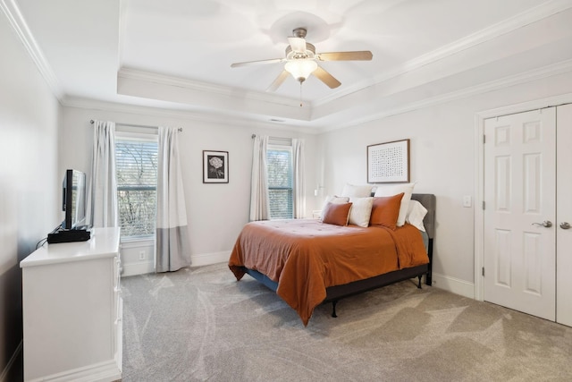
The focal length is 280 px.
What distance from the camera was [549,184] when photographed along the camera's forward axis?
106 inches

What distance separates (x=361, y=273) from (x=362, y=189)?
1.62 m

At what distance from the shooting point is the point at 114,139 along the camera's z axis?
3.93 metres

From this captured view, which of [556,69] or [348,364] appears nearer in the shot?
[348,364]

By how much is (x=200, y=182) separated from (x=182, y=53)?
2.07 metres

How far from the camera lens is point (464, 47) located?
2764 mm

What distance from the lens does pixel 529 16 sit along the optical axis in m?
2.30

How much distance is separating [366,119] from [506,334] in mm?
3249

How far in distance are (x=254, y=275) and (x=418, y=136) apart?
2837mm

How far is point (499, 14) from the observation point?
233 centimetres

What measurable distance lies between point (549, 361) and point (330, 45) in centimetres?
316

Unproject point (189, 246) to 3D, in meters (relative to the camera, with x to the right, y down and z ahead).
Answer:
(-1.50, 0.85, 4.38)

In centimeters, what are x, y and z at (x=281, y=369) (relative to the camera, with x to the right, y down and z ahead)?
(-3, 124, 198)

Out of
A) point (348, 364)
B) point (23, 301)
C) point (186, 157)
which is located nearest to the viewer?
point (23, 301)

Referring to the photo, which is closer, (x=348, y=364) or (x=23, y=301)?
(x=23, y=301)

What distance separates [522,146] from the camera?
9.41ft

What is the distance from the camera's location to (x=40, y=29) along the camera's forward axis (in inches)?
80.6

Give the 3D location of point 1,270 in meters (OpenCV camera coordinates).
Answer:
(-1.74, 0.49, 1.73)

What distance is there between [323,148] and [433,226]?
2608mm

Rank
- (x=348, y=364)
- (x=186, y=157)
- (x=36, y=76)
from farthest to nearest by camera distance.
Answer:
(x=186, y=157)
(x=36, y=76)
(x=348, y=364)

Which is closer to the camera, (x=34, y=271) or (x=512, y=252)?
(x=34, y=271)

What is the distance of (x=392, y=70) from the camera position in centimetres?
340

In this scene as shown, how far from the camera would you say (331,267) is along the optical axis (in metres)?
2.59
